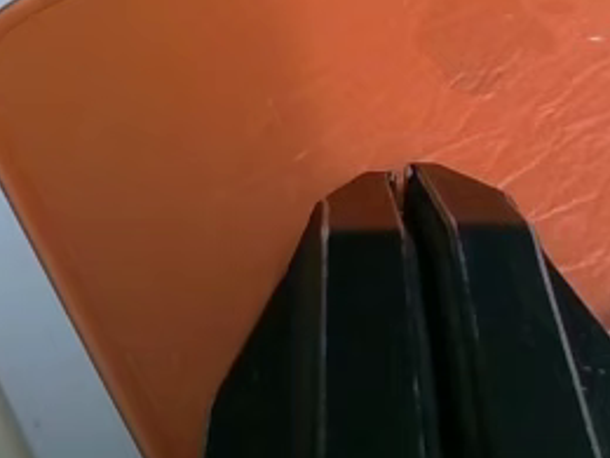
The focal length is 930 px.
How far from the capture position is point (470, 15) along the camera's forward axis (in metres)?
0.111

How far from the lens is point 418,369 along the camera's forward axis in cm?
6.4

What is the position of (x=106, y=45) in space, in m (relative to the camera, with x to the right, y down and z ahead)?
(-0.024, -0.022, 0.112)

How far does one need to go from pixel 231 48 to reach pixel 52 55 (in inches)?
0.85

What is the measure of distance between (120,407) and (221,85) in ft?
0.128

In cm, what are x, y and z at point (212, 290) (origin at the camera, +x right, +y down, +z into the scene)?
(-1.0, 0.6, 9.9)

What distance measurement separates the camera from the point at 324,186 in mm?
104

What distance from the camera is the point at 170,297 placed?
9.9cm

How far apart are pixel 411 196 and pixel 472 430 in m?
0.035

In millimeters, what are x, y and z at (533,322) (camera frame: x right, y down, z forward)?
(17, 7, 68)

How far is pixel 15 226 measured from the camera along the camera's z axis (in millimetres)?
103

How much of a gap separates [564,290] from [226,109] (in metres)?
0.050

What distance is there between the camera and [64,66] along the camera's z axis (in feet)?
0.363

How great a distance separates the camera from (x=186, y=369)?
3.74 inches

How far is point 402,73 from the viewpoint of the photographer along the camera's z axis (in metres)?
0.109

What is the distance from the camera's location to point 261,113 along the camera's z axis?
0.108 meters
